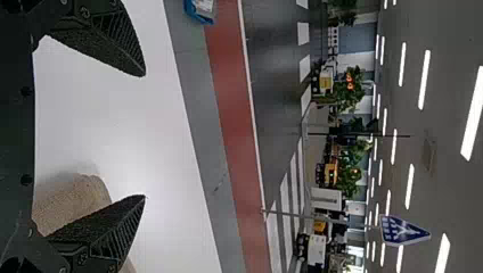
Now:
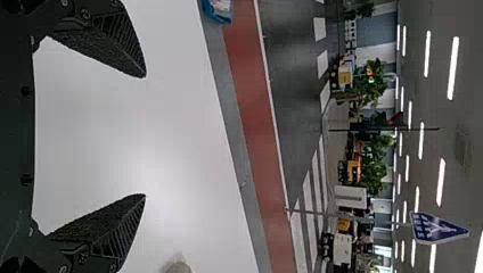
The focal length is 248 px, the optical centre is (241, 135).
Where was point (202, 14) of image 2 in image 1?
[183, 13]
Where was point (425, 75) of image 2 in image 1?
[400, 84]
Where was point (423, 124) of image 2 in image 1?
[396, 131]
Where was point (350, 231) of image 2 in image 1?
[325, 232]
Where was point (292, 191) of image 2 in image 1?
[269, 192]
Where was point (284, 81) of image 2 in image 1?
[265, 83]
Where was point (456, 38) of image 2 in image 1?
[428, 51]
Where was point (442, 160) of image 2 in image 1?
[412, 166]
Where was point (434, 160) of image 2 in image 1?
[405, 166]
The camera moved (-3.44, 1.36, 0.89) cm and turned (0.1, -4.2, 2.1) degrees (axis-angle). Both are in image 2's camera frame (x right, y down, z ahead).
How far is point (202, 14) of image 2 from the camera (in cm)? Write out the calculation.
Same point in image 1: (183, 13)
Lens distortion: small
Without the rotation = (183, 13) rotated by (-0.1, 4.2, -2.1) degrees = (198, 17)
Parallax in x = 198 - 202 = -4 px, too small to triangulate
Depth ≈ 184.0 cm
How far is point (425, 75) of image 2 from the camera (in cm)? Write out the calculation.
Same point in image 1: (400, 84)
Lens distortion: small
Without the rotation = (400, 84) rotated by (-0.1, 4.2, -2.1) degrees = (425, 75)
Parallax in x = 425 - 425 = 0 px, too small to triangulate
Depth ≈ 735.3 cm
